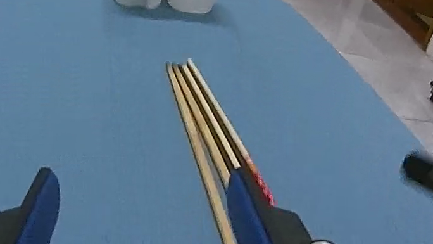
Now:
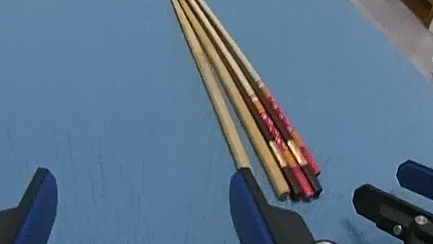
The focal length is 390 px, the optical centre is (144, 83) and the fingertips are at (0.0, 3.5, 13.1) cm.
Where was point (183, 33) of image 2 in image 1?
[178, 108]
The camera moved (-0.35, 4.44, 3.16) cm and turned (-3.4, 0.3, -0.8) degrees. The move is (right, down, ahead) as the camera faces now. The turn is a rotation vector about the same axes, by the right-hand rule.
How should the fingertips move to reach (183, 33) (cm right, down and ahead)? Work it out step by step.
Match in image 1: (178, 108)
Lens distortion: small
Corrected for the turn = (178, 108) rotated by (3.4, -0.3, 0.8) degrees = (176, 85)
Disparity in y = 85 − 33 = 52 px
Pixels from centre = 85 − 83 = 2 px
Depth = (focal length × move down − pixels from centre × move ahead) / disparity = (390 × 4.44 − 2 × 3.16) / 52 = (1731.6 − 6.32) / 52 = 1725.28 / 52 = 33.2 cm
Right of the camera = (x − centre x) × depth / focal length = (183 − 144) × 33.2 / 390 = 3.3 cm
Down from the camera = (y − centre y) × depth / focal length = (33 − 83) × 33.2 / 390 = -4.3 cm
From the fingertips = (right, down, depth) − fingertips = (3.3, -4.3, 33.2) − (0.0, 3.5, 13.1) = (3.3, -7.8, 20.1) cm
Is that point where the fingertips would close? no
